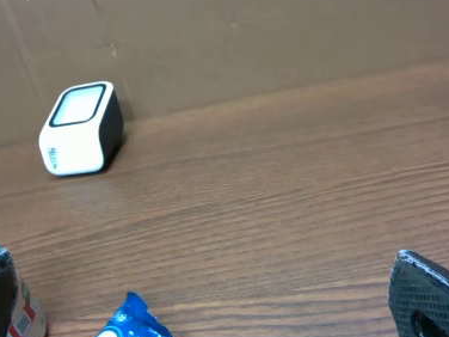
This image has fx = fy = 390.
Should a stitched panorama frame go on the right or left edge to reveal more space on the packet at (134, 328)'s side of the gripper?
left
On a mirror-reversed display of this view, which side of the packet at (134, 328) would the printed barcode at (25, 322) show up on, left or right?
right
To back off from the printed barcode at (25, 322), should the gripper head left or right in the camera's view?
right
